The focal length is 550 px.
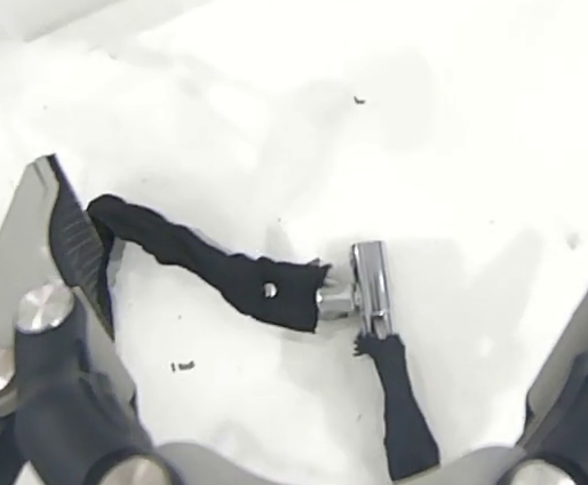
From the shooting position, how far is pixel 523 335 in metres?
0.280

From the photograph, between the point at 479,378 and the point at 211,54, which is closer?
the point at 479,378

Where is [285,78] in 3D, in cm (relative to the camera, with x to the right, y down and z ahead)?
(-1.0, -9.3, 31.2)

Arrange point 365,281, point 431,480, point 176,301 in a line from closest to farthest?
point 431,480 → point 365,281 → point 176,301

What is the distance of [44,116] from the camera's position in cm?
33.2

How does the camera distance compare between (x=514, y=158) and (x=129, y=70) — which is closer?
(x=514, y=158)

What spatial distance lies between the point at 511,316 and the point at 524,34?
159 millimetres

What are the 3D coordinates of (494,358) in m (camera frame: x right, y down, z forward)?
(0.097, 0.059, 0.281)

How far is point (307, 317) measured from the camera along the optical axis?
0.282 m

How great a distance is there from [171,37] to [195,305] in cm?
15.8

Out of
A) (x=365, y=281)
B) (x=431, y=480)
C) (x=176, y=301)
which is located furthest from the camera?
(x=176, y=301)

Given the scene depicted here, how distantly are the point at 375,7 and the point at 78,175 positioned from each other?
0.197 m

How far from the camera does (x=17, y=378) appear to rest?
0.276 feet

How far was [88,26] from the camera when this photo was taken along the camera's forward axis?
334 mm

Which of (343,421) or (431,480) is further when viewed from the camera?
(343,421)

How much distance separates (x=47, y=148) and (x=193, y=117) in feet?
0.284

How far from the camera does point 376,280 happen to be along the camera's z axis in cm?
27.8

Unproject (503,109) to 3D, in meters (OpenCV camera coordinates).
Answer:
(0.113, -0.072, 0.291)

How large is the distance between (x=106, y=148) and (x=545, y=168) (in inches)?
9.73

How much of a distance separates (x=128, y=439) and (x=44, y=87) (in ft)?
1.030

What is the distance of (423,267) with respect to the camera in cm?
29.0

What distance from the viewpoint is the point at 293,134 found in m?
0.308

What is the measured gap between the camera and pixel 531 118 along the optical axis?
289 millimetres
